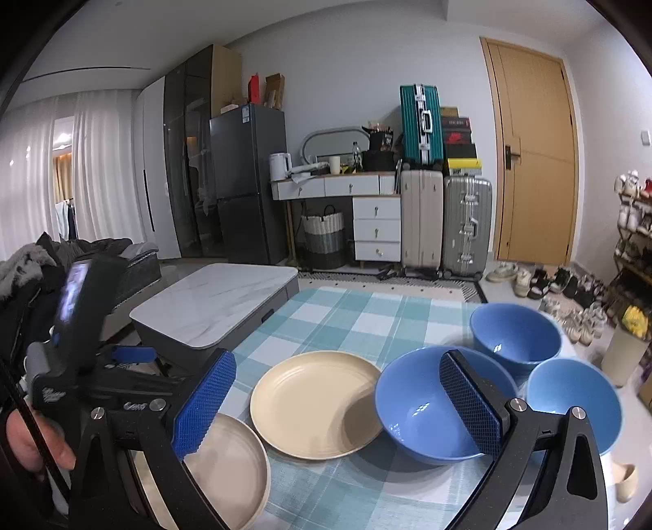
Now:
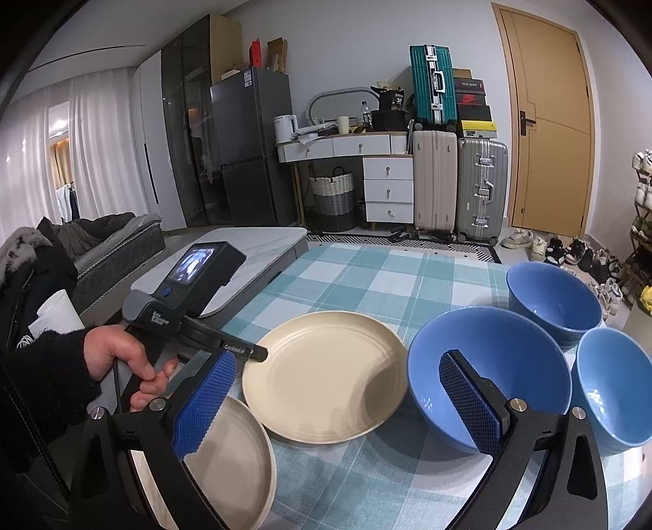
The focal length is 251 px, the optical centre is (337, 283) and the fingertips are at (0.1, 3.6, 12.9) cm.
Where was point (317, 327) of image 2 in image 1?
[308, 364]
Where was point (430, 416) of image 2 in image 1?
[398, 438]
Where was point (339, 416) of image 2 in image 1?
[323, 437]
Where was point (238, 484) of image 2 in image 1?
[237, 487]
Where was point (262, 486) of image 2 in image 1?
[258, 488]
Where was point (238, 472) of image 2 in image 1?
[237, 477]
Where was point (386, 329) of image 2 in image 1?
[368, 363]
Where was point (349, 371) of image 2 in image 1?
[332, 399]
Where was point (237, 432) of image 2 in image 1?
[236, 444]
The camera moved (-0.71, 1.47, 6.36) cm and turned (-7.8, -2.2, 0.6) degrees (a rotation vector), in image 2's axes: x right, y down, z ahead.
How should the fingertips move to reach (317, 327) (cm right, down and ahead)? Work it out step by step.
In image 1: (308, 364)
Lens distortion: small
With the camera's turn undone = (308, 364) rotated by (7.8, 2.2, -0.6) degrees = (319, 328)
Parallax in x = 319 - 317 = 2 px, too small to triangulate
Depth by eye: about 34.6 cm
Right of the camera = (x - centre x) * depth / focal length = (317 - 337) * 34.6 / 251 = -2.8 cm
Down from the camera = (y - centre y) * depth / focal length = (327 - 283) * 34.6 / 251 = 6.1 cm
Offset = (right, down, depth) - fingertips = (-2.8, 6.1, 34.6) - (0.1, 3.6, 12.9) = (-2.9, 2.5, 21.7) cm
Between the fingers? no
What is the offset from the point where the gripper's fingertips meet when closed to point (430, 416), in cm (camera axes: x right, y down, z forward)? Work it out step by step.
In image 1: (398, 438)
Lens distortion: too large to triangulate
Depth by eye: about 15.2 cm
Right of the camera: about 6.7 cm
Down from the camera: about 9.6 cm
Offset = (right, down, depth) - fingertips = (6.7, 9.6, 15.2) - (0.1, 3.6, 12.9) = (6.6, 6.0, 2.3) cm
Between the fingers? no
